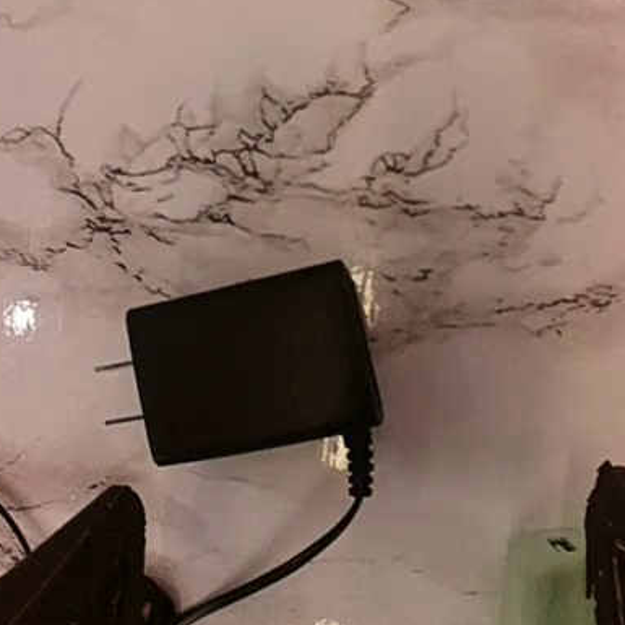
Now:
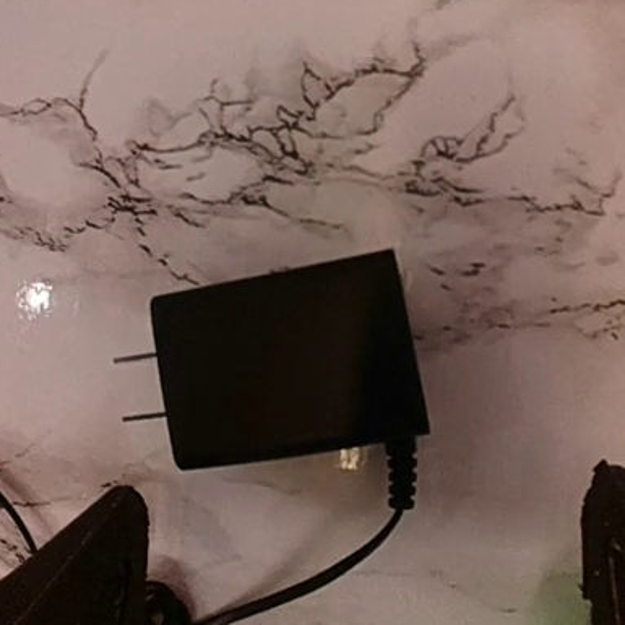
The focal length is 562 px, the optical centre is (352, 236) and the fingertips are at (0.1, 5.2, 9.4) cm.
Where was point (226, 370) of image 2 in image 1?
[195, 374]
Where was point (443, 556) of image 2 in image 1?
[403, 541]
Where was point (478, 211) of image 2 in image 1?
[425, 221]
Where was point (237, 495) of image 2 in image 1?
[212, 491]
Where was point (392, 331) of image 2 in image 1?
[342, 334]
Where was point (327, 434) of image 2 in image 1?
[289, 429]
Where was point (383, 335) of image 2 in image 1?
[338, 338]
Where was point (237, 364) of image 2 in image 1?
[204, 368]
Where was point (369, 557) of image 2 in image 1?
[332, 544]
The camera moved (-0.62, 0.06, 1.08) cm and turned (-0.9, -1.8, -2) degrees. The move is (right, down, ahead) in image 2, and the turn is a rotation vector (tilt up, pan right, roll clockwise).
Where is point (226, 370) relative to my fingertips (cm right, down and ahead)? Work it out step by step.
Same point in image 1: (195, 374)
Lens distortion: too large to triangulate
Depth ≈ 9.9 cm
Right of the camera ≈ -2.3 cm
Down from the camera ≈ 2.5 cm
Offset = (right, down, depth) − fingertips = (-2.3, 2.5, 9.9) − (0.1, 5.2, 9.4) = (-2.4, -2.7, 0.5) cm
Is that point where the fingertips would close? no
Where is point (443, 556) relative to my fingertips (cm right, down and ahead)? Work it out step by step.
Same point in image 1: (403, 541)
Lens distortion: too large to triangulate
Depth ≈ 11.1 cm
Right of the camera ≈ 2.1 cm
Down from the camera ≈ 7.2 cm
Offset = (right, down, depth) − fingertips = (2.1, 7.2, 11.1) − (0.1, 5.2, 9.4) = (2.0, 2.0, 1.7) cm
Is that point where the fingertips would close? no
